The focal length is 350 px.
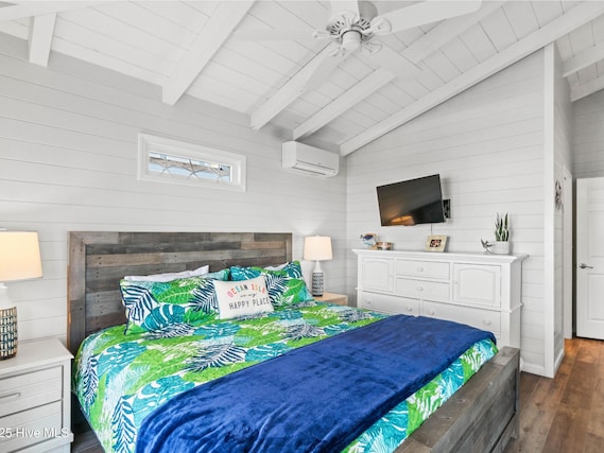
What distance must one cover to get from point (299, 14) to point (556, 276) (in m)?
3.43

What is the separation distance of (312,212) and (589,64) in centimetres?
341

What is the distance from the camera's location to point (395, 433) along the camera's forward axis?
125 centimetres

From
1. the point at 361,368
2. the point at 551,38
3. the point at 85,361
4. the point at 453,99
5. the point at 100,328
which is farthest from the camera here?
the point at 453,99

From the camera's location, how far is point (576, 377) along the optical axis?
3.14 m

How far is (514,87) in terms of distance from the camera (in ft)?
11.4

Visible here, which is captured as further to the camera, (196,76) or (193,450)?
(196,76)

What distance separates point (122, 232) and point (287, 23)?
207 centimetres

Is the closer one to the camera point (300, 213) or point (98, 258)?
point (98, 258)

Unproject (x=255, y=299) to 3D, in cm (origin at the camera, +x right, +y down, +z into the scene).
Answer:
(-37, 58, 274)

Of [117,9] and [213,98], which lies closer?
[117,9]

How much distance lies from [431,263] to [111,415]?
3052mm

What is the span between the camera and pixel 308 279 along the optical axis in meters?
4.37

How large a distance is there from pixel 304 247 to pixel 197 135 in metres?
1.78

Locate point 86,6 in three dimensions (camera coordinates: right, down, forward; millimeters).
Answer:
(-1275, -1302, 2092)

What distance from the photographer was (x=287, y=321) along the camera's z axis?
2.49m

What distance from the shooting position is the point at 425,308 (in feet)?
12.0

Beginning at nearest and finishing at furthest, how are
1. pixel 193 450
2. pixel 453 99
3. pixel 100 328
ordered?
pixel 193 450
pixel 100 328
pixel 453 99

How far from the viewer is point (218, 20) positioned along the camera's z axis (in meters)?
2.45

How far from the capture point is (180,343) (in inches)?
80.0

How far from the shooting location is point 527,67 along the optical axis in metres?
3.40

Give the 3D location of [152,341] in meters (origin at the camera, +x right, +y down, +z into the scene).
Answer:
(-0.89, 0.69, 2.10)

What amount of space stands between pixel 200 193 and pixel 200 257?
0.60 m
